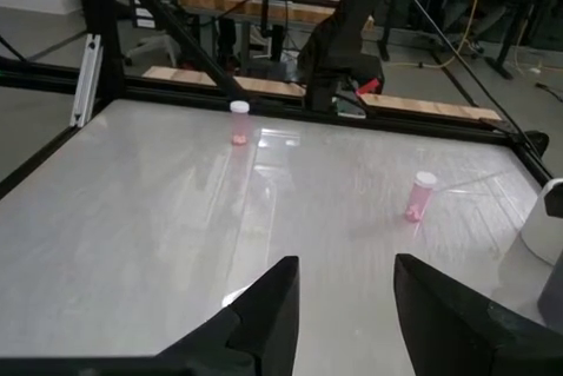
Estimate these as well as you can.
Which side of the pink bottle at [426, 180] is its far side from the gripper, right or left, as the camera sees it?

Right.

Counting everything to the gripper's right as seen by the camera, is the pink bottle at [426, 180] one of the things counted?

Yes.

